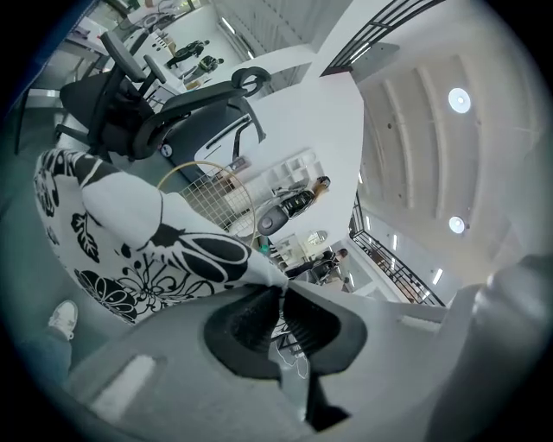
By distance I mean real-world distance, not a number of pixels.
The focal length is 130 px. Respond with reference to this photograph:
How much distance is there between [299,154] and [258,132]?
125.3 centimetres

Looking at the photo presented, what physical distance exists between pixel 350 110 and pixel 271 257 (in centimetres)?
376.1

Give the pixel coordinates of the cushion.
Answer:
(130, 233)

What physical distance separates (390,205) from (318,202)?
5505 mm

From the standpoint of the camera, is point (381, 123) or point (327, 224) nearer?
point (327, 224)

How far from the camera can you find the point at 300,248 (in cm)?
296.8

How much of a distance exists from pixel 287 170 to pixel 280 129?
0.794 m

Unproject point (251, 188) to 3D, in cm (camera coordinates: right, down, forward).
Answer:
(-44.3, -50.4, 209.5)

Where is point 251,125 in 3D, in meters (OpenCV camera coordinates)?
(-0.273, -0.953, 1.148)

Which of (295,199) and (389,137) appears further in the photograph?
(389,137)

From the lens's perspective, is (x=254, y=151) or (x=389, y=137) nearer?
(x=254, y=151)

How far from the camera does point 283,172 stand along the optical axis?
94.48 inches

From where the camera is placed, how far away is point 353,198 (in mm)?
3027

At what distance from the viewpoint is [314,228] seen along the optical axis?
317.0 centimetres

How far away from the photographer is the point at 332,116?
2.152 m

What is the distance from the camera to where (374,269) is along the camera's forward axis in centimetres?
380.3

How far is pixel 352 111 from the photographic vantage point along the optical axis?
213.7 cm

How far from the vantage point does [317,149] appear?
94.20 inches
